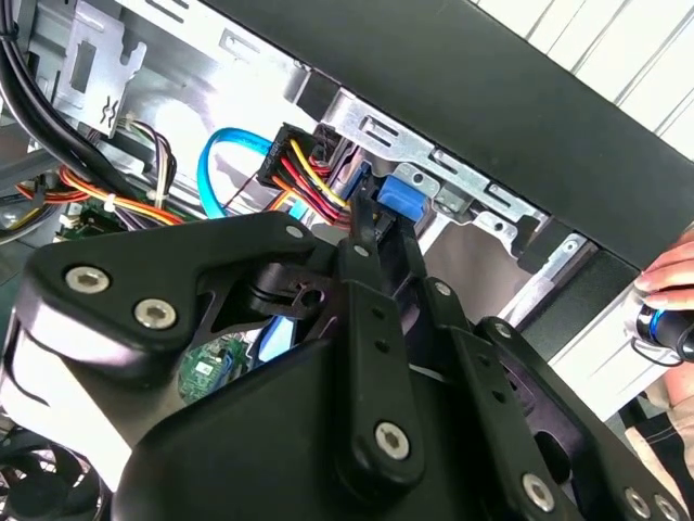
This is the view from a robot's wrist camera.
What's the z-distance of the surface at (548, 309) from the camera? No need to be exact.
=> ~16 cm
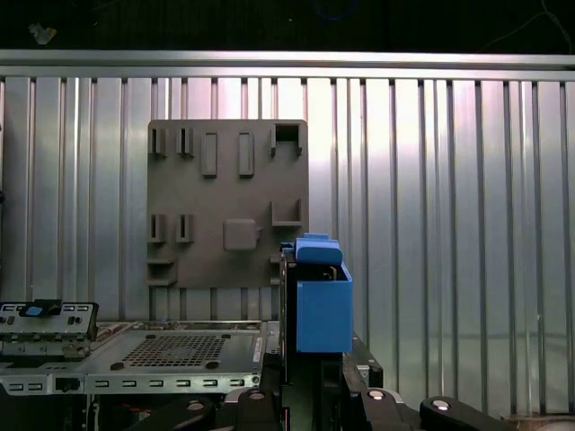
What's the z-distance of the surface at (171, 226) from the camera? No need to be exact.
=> ~45 cm
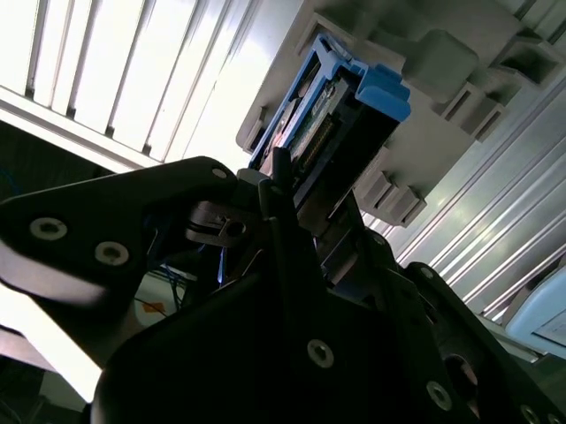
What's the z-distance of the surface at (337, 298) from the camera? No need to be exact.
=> ~9 cm
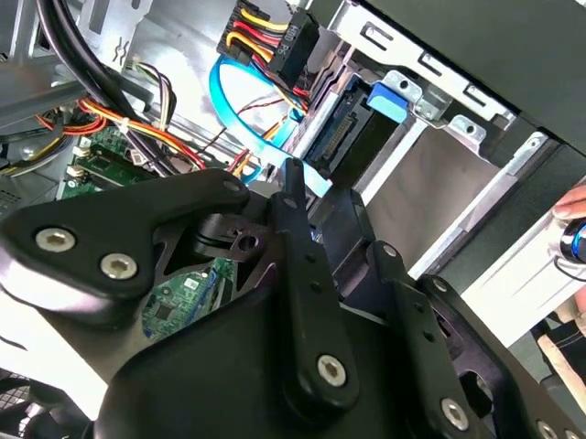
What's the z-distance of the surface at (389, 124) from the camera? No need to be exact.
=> ~16 cm
